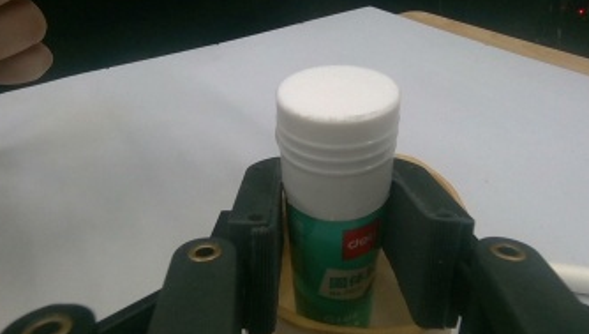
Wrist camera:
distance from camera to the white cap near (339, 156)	74 mm
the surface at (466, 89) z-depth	353 mm
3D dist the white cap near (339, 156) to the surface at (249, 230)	22 mm
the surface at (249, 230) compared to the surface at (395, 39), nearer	The surface at (249, 230)
